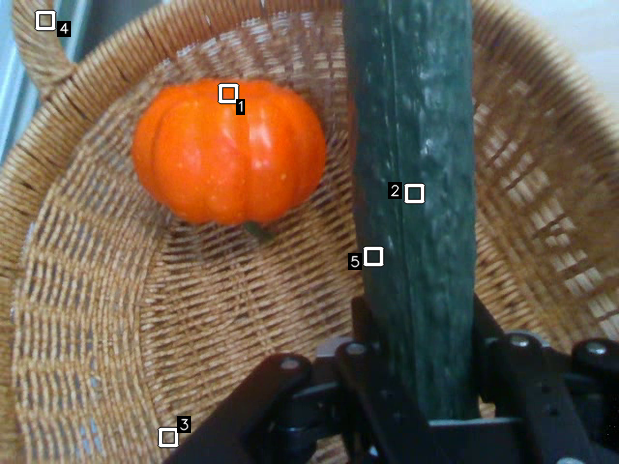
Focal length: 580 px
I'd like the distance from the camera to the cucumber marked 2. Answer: roughly 145mm
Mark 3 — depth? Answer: roughly 269mm
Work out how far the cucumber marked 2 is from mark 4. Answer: roughly 179mm
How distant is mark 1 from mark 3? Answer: roughly 157mm
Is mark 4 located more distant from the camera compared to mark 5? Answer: yep
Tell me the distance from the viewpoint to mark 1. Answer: roughly 246mm
